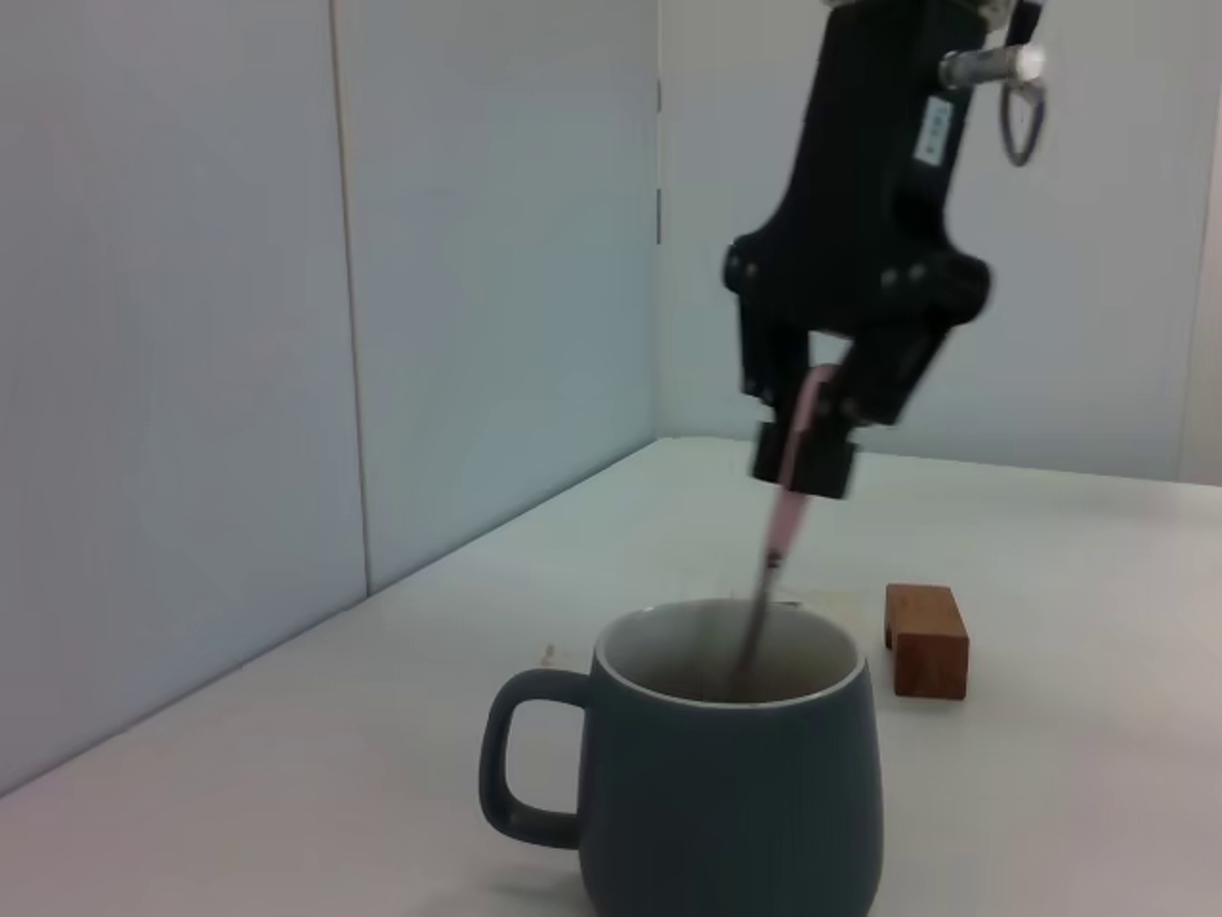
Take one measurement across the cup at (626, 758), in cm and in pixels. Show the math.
True size: about 12.3 cm
Edges: (480, 758), (879, 758)
Apparent size = 879 - 480 = 399 px
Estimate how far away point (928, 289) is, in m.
0.348
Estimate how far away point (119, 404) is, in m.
0.477
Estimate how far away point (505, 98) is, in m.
0.721
